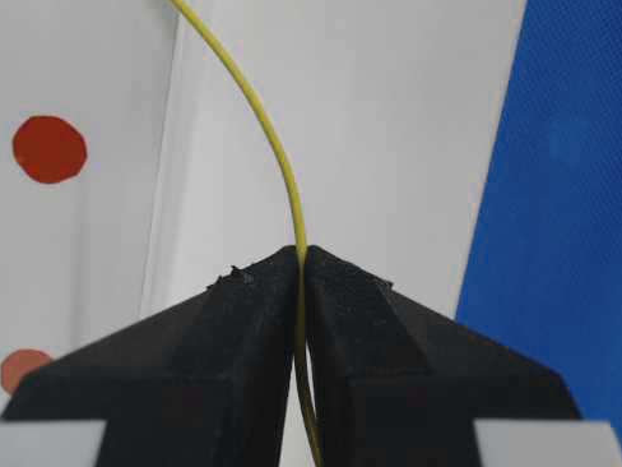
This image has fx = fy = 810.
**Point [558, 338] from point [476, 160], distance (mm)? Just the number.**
62

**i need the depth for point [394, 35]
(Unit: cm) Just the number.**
19.9

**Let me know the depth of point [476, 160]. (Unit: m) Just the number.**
0.215

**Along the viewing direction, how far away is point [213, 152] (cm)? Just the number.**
20.7

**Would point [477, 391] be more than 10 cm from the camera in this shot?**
Nope.

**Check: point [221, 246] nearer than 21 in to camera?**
Yep.

